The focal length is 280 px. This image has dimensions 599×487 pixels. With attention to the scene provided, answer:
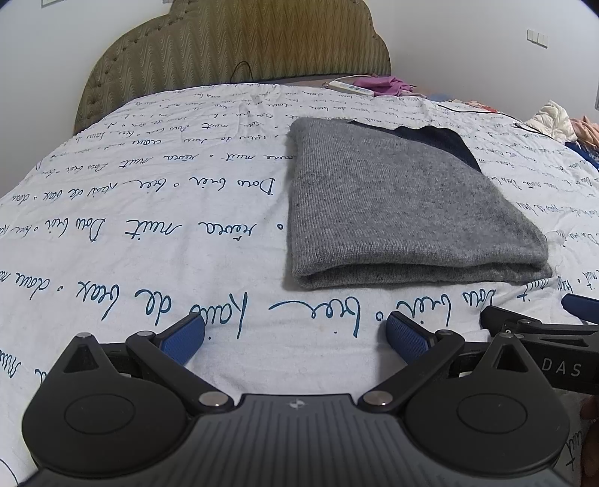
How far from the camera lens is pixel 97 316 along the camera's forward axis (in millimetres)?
121

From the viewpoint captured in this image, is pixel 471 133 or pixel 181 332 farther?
pixel 471 133

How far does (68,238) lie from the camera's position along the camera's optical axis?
16.6cm

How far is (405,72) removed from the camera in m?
1.733

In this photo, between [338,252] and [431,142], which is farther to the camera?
[431,142]

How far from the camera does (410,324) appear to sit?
0.109 meters

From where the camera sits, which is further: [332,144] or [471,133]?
[471,133]

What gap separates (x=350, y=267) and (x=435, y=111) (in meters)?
0.644

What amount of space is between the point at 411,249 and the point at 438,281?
0.112 ft

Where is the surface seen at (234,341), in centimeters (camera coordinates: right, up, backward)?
(-3.1, -4.6, -13.1)

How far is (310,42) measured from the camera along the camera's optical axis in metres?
1.103

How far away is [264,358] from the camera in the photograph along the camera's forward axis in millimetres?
125

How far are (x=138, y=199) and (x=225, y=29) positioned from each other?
0.962m

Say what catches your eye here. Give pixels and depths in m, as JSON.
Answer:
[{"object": "white bedspread", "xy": [150, 232], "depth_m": 0.179}, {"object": "olive padded headboard", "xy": [232, 45], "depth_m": 0.839}]

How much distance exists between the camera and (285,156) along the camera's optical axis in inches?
11.22

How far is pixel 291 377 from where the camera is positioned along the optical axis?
118mm

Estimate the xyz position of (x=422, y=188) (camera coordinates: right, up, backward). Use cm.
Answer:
(10.0, 4.8, -20.3)
